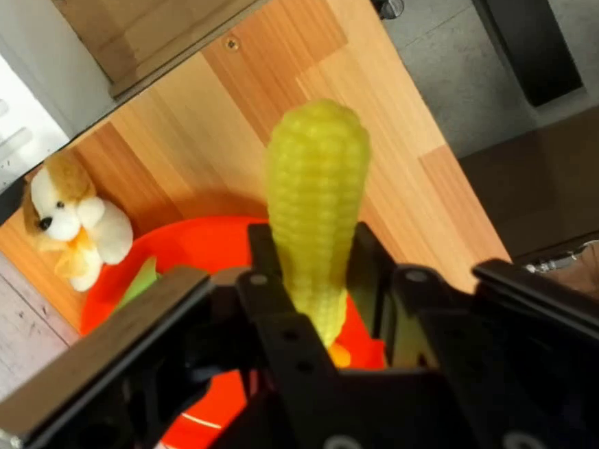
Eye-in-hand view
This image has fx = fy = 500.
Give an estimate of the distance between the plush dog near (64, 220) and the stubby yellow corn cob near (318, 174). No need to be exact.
roughly 6 inches
